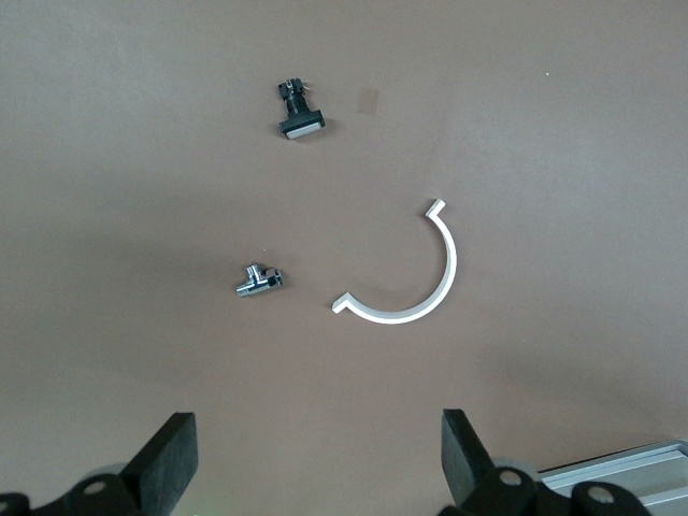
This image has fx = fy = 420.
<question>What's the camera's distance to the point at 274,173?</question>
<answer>20.4 inches</answer>
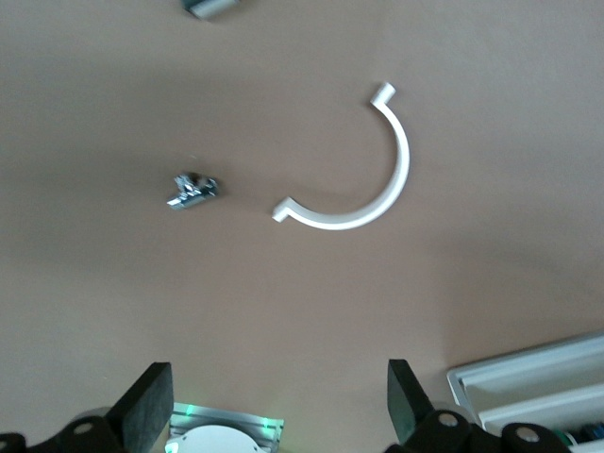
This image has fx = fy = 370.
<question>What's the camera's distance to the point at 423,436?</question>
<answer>3.8 inches</answer>
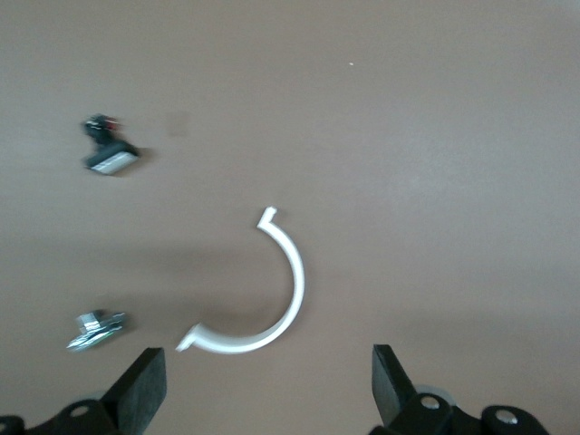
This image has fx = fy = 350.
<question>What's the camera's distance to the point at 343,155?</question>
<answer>16.4 inches</answer>
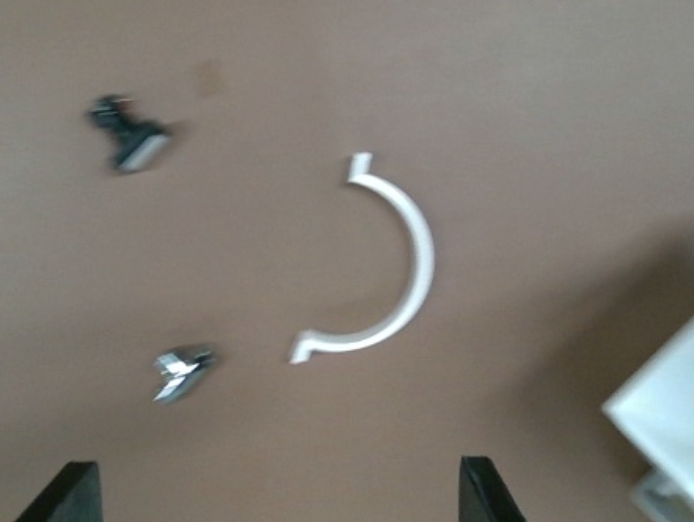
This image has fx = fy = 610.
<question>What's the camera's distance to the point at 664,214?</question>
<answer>23.0 inches</answer>
